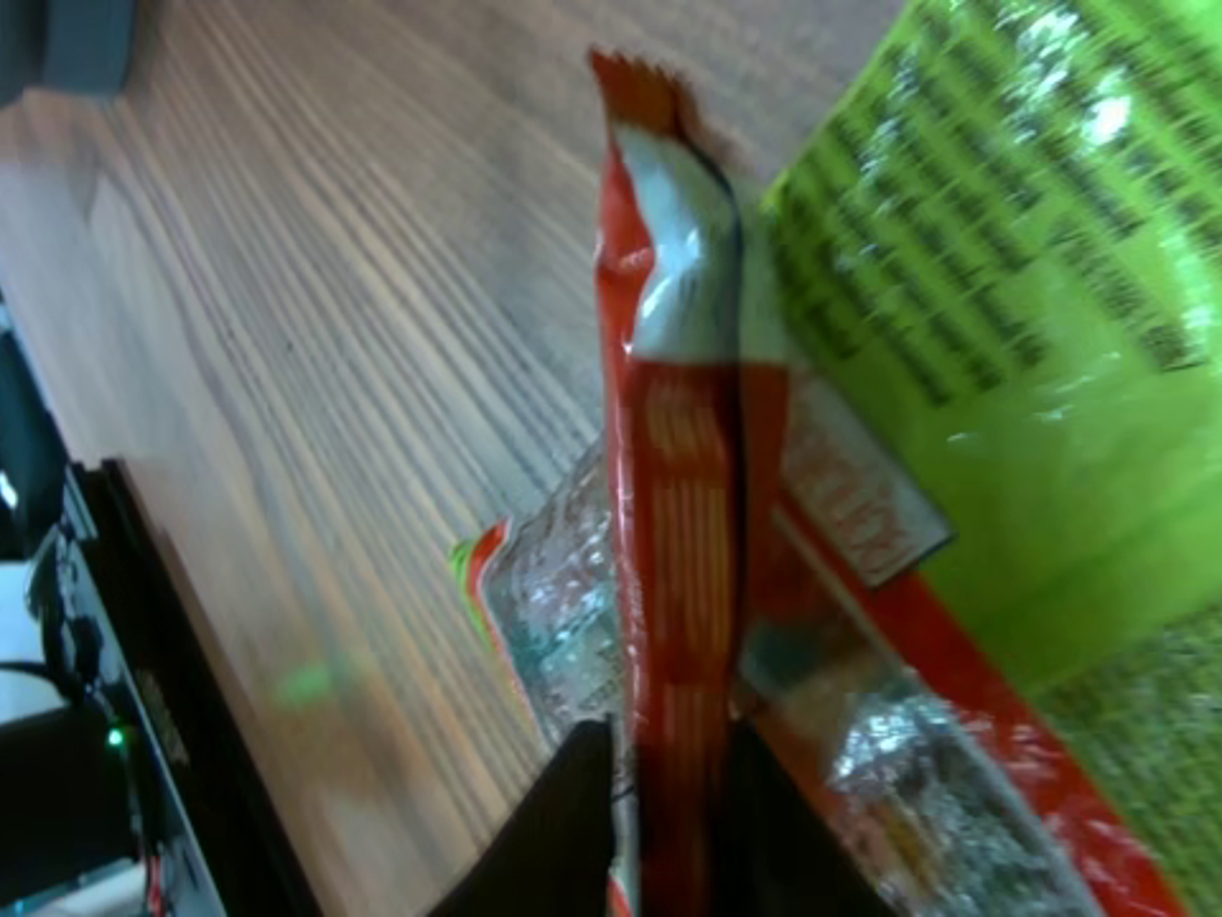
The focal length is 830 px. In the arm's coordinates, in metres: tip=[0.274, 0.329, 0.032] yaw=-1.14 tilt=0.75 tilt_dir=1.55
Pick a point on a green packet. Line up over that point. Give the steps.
Green packet: at (1129, 202)
Spot straight below the gripper: (779, 695)
Error right in the picture ≈ 0.038 m
Error up in the picture ≈ 0.062 m
Picture right, in the arm's axes = (cos(yaw), sin(yaw)) = (cos(-1.14), sin(-1.14)) = (0.418, -0.909)
Picture up, in the arm's axes = (-sin(yaw), cos(yaw)) = (0.909, 0.418)
Move = error right × picture right + error up × picture up = 0.038 × (0.418, -0.909) + 0.062 × (0.909, 0.418) = (0.072, -0.009) m
Target = tip + move = (0.274, 0.329) + (0.072, -0.009) = (0.346, 0.320) m
Distance to move = √(0.072² + (-0.009)²) = 0.073 m
Already lined up (within 0.02 m)? 0.073 ≥ 0.02, so no
